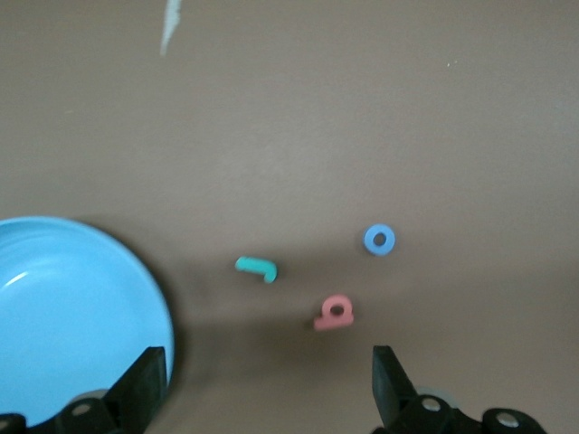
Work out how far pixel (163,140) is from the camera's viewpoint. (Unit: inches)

11.1 in

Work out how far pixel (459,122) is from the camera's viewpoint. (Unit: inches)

11.5 in

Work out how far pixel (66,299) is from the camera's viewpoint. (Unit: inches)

10.8 in

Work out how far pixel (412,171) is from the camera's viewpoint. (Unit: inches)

11.5 in

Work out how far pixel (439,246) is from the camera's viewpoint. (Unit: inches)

11.6 in

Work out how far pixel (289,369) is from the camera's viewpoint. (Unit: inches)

11.5 in

